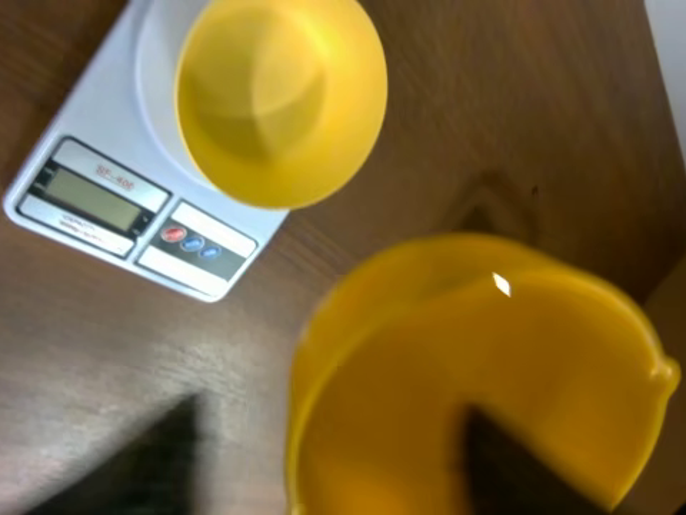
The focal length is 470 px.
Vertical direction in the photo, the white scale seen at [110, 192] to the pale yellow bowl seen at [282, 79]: up.
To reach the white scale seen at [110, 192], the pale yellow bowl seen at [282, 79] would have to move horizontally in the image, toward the left.
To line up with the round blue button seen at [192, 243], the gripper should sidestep left.
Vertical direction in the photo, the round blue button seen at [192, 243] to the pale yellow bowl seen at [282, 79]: up.
